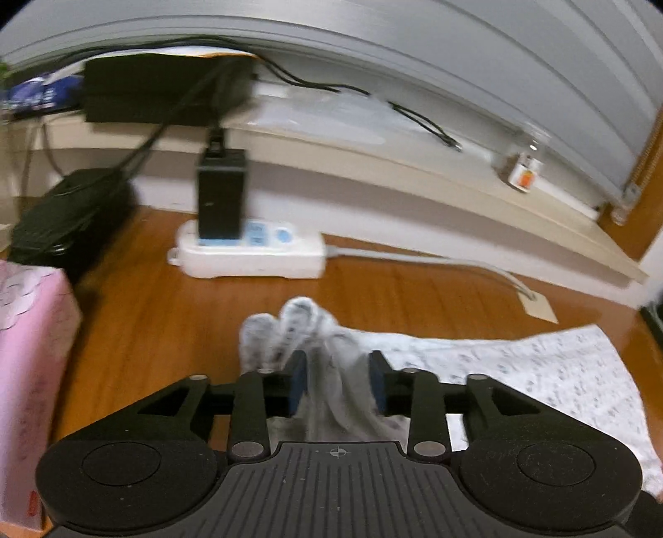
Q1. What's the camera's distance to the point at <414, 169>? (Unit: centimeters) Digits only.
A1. 25.2

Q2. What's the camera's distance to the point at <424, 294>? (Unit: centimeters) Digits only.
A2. 31.3

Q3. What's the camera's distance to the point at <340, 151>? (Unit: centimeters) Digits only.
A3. 23.4

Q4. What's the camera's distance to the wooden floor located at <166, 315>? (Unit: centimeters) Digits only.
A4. 20.6

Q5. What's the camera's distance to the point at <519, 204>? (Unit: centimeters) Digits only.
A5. 29.3

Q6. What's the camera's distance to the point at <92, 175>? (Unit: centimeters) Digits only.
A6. 20.8

